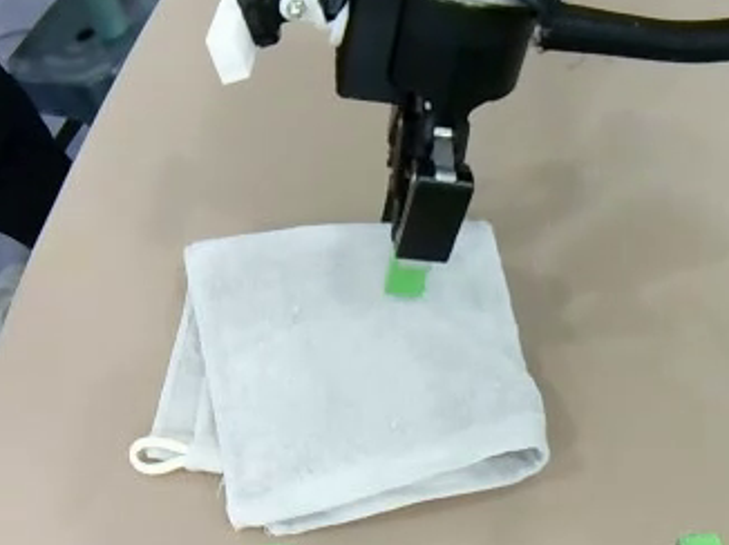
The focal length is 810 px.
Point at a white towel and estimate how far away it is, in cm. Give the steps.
Location: (341, 398)
Endpoints: (158, 400), (519, 348)
Size in pixels = √((519 - 158)² + (400 - 348)²) = 365 px
True size ≈ 22.1 cm
Depth = focal length × true size / size in pixels = 810 × 22.1 / 365 = 49.0 cm
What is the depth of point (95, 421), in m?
0.456
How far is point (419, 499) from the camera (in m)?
0.447
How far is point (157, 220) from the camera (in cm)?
52.5
